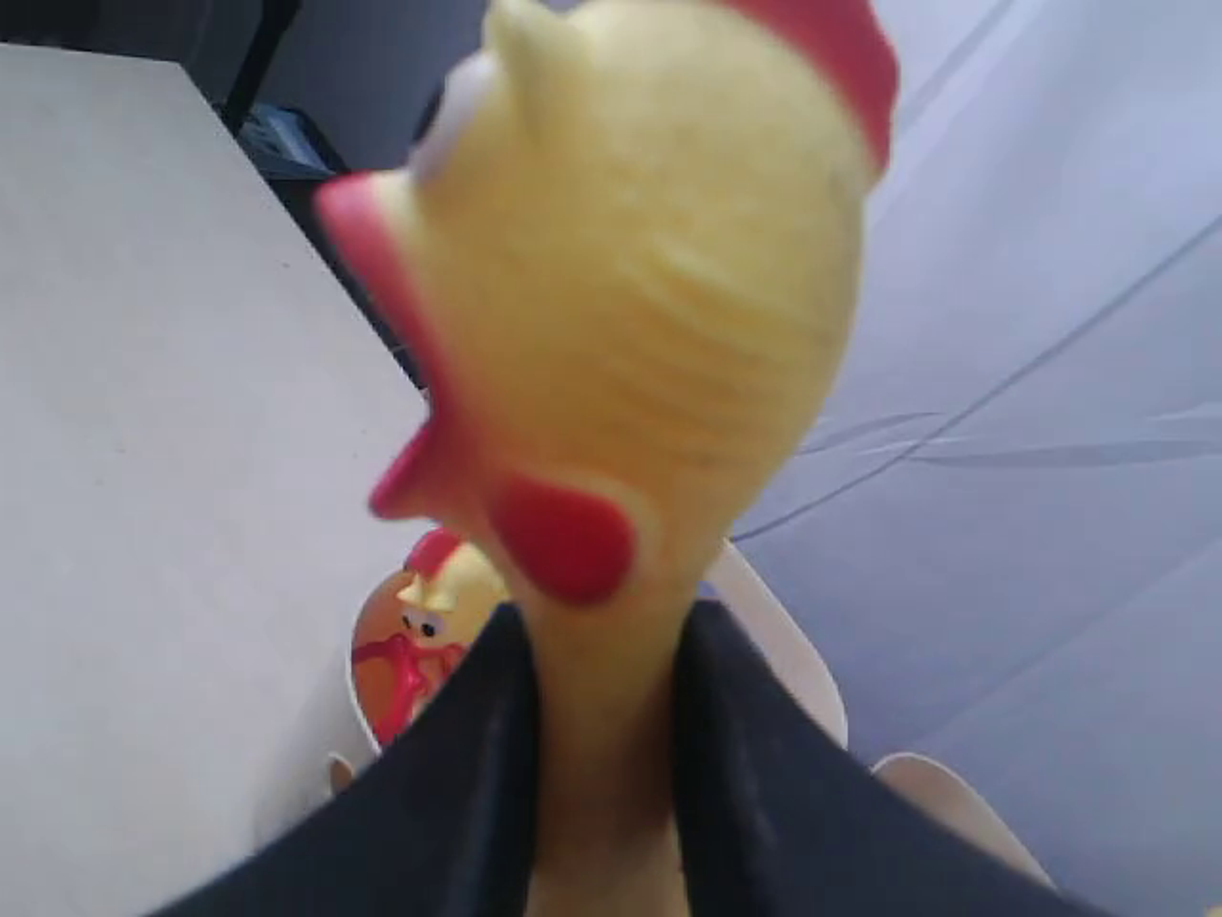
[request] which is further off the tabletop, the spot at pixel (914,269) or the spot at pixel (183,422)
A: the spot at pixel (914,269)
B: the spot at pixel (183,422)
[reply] A
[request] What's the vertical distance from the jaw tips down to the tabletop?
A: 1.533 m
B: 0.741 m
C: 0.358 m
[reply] C
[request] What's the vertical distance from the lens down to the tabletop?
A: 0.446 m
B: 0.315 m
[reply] A
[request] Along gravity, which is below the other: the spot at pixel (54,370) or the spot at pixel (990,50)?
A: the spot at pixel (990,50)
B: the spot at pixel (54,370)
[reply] B
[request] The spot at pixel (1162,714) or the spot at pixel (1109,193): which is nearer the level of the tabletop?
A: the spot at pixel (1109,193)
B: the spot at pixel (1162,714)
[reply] B
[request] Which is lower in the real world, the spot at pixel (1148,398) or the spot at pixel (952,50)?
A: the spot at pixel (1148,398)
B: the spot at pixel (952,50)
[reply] A
